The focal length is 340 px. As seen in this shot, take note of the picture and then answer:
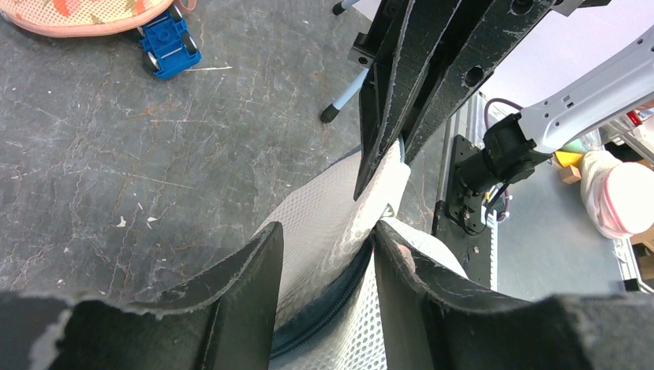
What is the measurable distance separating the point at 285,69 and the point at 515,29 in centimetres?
41.9

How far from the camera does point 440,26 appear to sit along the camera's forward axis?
0.479ft

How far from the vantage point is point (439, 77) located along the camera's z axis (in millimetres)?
158

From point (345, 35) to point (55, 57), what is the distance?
1.473 ft

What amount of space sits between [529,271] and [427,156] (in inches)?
10.49

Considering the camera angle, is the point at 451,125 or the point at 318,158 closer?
the point at 318,158

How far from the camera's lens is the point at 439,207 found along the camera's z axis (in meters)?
0.54

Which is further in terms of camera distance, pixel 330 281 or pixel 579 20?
pixel 579 20

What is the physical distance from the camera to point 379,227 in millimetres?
133

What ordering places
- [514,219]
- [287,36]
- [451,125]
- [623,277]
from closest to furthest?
1. [287,36]
2. [514,219]
3. [451,125]
4. [623,277]

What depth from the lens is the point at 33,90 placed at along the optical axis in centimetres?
33.5

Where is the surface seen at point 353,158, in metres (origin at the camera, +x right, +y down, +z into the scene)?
(0.017, -0.017, 0.219)

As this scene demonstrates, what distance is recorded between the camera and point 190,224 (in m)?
0.35

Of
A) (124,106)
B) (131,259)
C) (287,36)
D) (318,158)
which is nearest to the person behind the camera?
(131,259)

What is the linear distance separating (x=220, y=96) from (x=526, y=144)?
0.42 m

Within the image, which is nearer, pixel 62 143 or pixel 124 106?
pixel 62 143

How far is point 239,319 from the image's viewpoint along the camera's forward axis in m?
0.08

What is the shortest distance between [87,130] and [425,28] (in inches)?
13.52

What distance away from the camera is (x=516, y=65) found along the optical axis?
29.00 inches

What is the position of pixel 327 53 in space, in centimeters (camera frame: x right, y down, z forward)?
(0.0, -22.7, 58.6)

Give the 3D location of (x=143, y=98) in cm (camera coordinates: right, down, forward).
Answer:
(-20.7, -9.8, 38.6)

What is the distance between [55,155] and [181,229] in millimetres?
131

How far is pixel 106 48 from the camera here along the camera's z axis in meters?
0.39
